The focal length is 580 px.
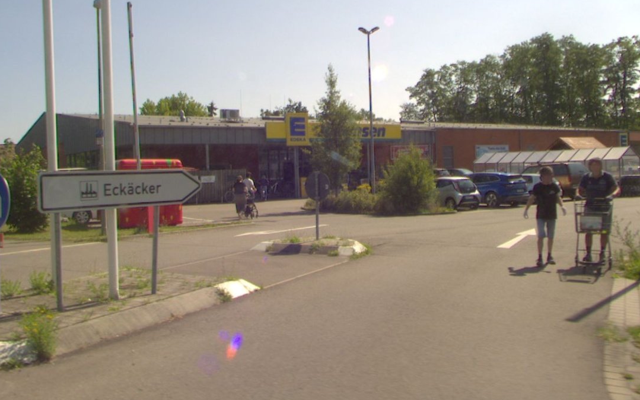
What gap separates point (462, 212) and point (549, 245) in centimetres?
1580

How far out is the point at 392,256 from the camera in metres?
11.1

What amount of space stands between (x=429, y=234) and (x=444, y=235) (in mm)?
681

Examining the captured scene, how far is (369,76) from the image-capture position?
26903 mm

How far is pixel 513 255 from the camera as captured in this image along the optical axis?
11.3 meters

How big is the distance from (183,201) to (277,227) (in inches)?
472

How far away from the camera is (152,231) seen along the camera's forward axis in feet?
50.7

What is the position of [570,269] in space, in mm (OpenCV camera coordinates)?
(4148, 1099, 9828)

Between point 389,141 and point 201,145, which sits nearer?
point 201,145

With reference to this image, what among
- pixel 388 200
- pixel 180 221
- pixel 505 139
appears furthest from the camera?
pixel 505 139

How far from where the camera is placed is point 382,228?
17.6 m

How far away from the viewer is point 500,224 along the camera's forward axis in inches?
731

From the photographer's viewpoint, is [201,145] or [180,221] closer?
[180,221]

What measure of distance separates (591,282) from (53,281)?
7904 mm

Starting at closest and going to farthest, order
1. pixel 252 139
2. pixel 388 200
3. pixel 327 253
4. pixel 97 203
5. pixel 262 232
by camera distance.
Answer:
1. pixel 97 203
2. pixel 327 253
3. pixel 262 232
4. pixel 388 200
5. pixel 252 139

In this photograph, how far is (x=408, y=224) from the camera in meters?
19.3

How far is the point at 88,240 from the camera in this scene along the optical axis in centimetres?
1416

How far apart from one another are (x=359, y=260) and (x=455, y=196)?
1610 centimetres

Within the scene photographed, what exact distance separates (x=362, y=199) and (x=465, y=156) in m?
34.1

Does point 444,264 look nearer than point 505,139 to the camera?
Yes

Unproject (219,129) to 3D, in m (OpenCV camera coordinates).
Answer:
(-6.23, -4.19, 35.80)

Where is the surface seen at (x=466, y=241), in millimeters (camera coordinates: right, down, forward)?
(3359, 910, 13527)

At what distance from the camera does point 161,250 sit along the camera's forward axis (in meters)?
12.1
